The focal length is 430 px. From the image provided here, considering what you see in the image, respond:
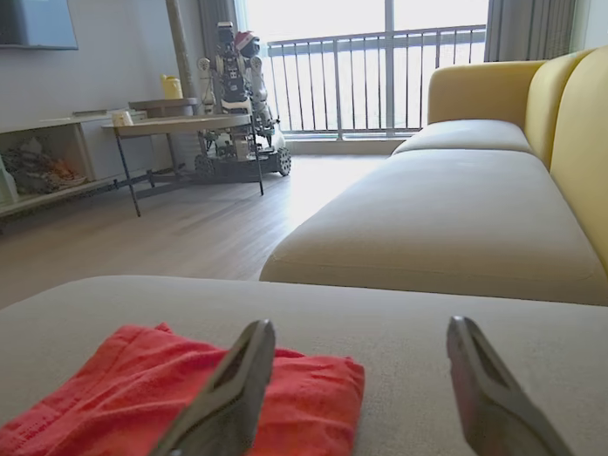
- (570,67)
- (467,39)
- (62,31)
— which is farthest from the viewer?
(467,39)

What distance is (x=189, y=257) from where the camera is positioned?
5.793 ft

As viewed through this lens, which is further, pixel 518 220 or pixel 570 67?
pixel 570 67

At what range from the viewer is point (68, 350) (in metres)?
0.411

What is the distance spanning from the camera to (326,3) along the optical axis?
388.9 centimetres

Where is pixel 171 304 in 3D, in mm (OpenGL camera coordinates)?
(-146, -86, -488)

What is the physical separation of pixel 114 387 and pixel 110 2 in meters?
3.479

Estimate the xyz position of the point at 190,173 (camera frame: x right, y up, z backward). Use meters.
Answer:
(-0.803, 0.379, -3.301)

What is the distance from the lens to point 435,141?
5.794 ft

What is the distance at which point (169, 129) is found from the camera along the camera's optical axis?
2508 mm

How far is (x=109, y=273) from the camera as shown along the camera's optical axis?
168.6 cm

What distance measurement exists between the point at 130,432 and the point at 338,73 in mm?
4060

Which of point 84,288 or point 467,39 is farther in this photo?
point 467,39

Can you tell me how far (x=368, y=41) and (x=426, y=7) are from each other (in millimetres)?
520

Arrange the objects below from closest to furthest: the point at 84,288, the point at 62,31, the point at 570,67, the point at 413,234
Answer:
the point at 84,288 < the point at 413,234 < the point at 570,67 < the point at 62,31

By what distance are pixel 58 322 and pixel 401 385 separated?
0.378 meters

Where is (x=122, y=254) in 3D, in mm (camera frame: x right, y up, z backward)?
(-751, -117, -1891)

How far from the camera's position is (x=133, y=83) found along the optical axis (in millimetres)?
3331

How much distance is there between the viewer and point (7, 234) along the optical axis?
91.61 inches

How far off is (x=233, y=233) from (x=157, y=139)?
1466 millimetres

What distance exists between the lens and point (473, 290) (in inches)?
23.29

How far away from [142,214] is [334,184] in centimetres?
115.0

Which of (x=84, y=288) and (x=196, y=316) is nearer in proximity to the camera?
(x=196, y=316)
